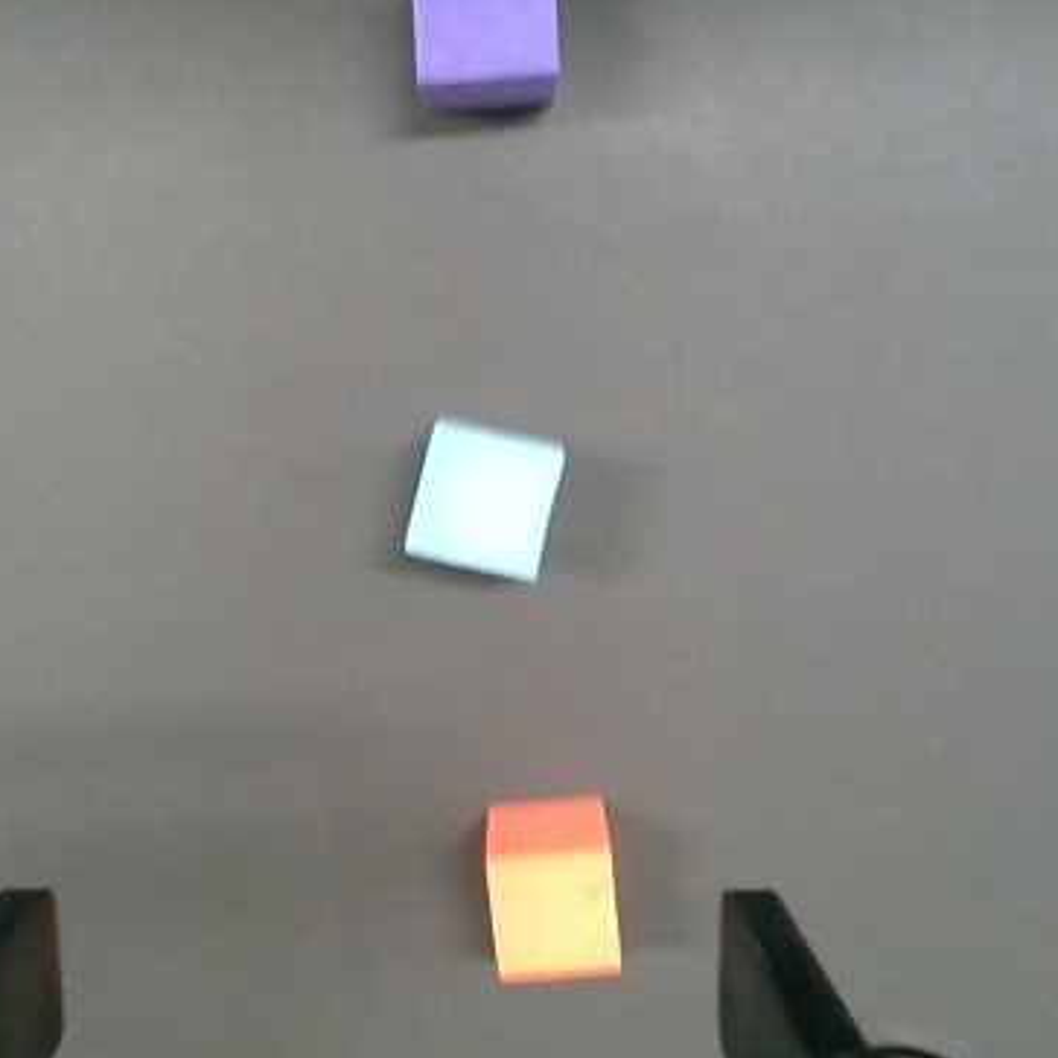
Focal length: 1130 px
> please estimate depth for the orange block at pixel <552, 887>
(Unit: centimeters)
~53.8 cm
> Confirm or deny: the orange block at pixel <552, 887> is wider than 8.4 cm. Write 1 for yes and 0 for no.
0
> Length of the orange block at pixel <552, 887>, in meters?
~0.088 m
